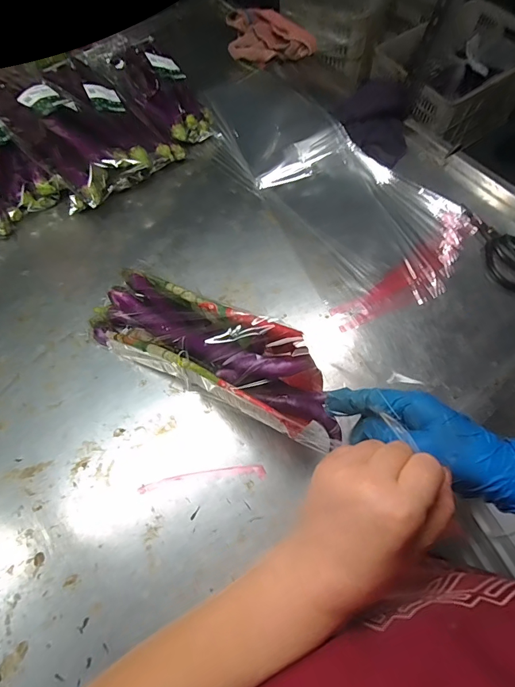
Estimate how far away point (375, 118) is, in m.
0.67
